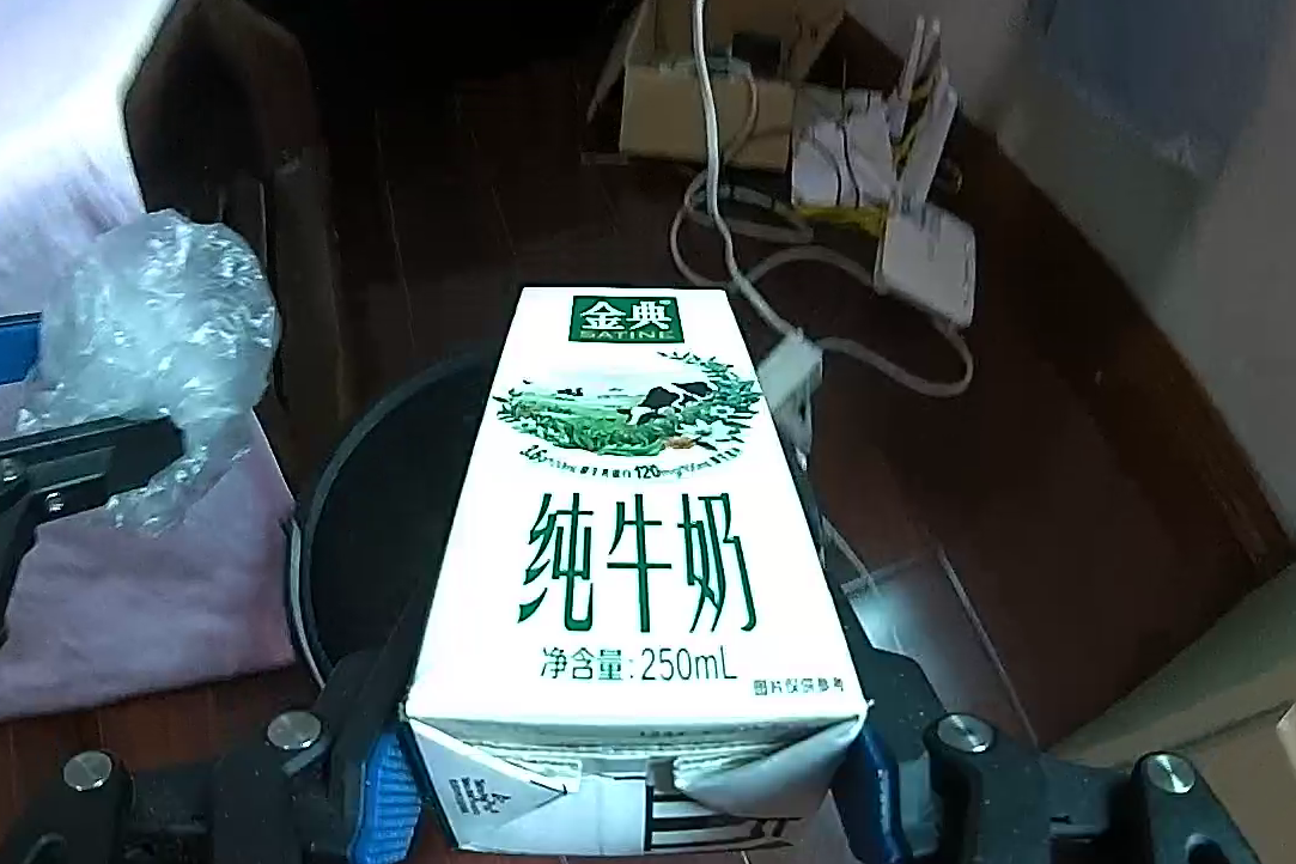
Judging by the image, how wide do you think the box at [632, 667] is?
0.051 metres
